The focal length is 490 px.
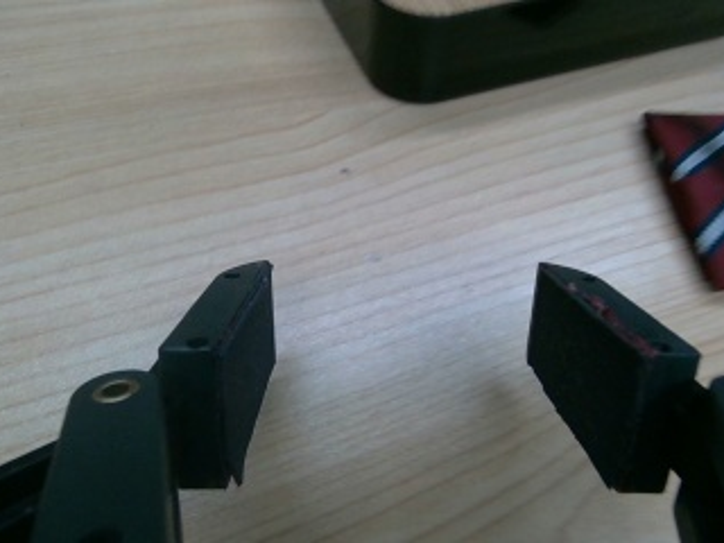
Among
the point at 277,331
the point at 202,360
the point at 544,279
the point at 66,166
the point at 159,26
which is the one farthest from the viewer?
the point at 159,26

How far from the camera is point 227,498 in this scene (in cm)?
9.7

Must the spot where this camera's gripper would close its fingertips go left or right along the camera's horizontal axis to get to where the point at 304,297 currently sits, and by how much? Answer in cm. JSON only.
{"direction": "left", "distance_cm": 2.3}

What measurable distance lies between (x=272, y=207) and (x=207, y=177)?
0.022 metres

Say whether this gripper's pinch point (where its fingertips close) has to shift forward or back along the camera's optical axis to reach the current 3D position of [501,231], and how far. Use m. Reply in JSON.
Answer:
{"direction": "forward", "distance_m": 0.021}

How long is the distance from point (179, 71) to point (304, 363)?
4.35 inches

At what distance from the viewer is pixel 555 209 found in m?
0.139

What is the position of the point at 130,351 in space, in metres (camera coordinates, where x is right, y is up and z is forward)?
(-0.053, -0.018, 0.111)

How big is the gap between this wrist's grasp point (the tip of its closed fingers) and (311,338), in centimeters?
2.3

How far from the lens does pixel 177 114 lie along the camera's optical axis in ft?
0.493

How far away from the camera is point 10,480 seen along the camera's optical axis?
6.0cm

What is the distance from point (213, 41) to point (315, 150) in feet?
0.207

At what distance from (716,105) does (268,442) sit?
0.586 ft

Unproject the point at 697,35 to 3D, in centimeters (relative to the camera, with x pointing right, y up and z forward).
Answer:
(12.2, 8.6, 17.9)

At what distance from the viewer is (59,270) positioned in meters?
0.121

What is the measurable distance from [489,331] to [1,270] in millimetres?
122

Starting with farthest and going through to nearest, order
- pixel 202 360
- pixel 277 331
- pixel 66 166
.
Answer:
pixel 66 166
pixel 277 331
pixel 202 360

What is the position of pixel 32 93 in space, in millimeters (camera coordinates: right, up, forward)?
(-104, 56, 152)

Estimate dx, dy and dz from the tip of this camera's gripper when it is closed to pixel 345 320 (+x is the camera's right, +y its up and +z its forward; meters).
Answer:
(-0.013, -0.005, 0.006)

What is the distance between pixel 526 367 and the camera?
11.5cm

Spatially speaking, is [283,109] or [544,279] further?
[283,109]

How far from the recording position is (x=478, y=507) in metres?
0.099

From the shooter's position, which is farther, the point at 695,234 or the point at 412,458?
the point at 695,234

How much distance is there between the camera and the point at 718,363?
0.387 feet

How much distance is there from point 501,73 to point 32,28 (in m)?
0.162

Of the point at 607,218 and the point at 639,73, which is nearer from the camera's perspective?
the point at 607,218

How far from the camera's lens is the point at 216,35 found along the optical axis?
171 millimetres
